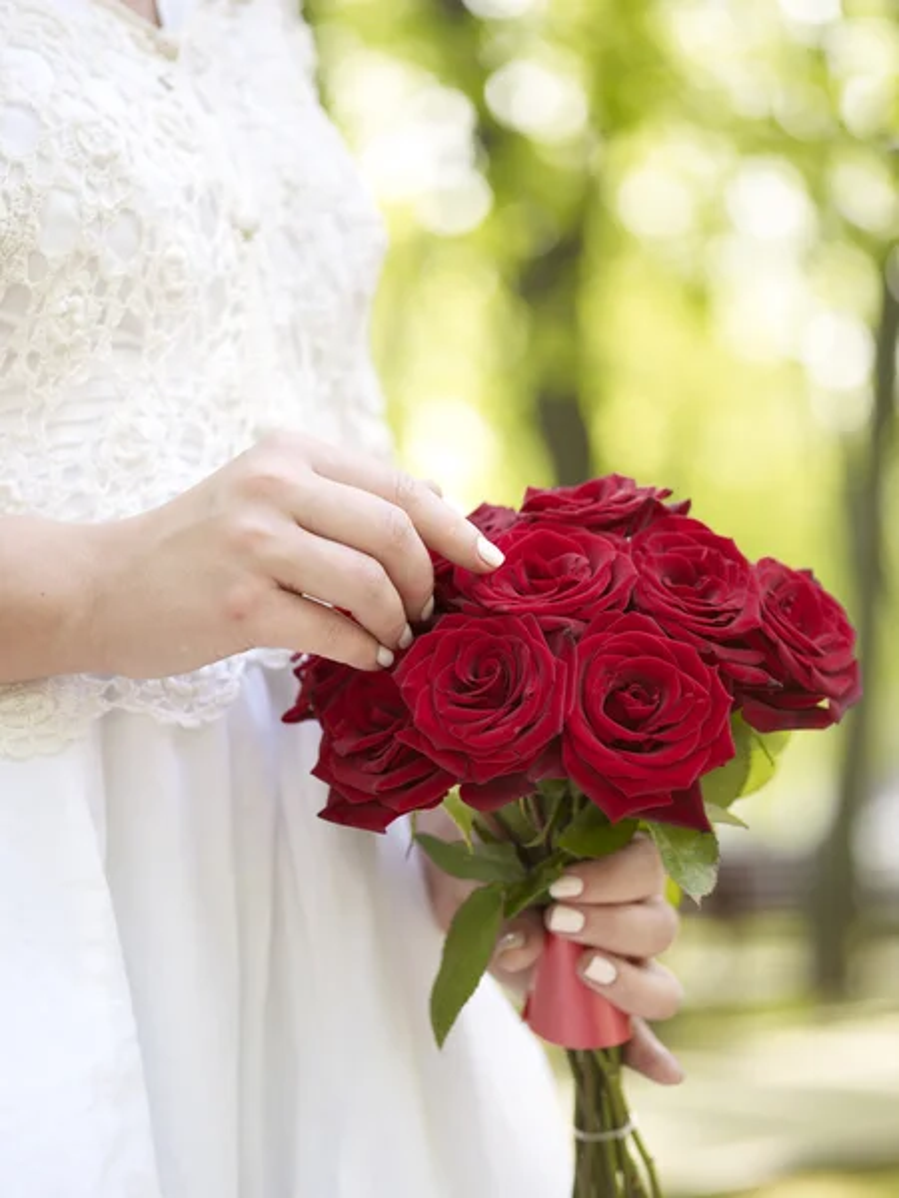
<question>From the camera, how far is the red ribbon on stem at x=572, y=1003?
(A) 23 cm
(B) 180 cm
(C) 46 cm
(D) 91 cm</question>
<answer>(D) 91 cm</answer>
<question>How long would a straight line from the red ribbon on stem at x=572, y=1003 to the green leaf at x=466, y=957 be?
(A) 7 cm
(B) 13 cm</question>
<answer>(A) 7 cm</answer>
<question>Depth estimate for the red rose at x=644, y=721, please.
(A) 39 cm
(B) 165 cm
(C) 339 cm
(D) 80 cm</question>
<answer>(D) 80 cm</answer>
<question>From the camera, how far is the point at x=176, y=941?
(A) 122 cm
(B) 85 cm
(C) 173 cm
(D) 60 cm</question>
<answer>(B) 85 cm</answer>
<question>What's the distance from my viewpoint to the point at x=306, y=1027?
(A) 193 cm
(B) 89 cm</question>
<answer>(B) 89 cm</answer>
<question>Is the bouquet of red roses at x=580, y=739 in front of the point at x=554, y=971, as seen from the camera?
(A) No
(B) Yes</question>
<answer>(B) Yes</answer>
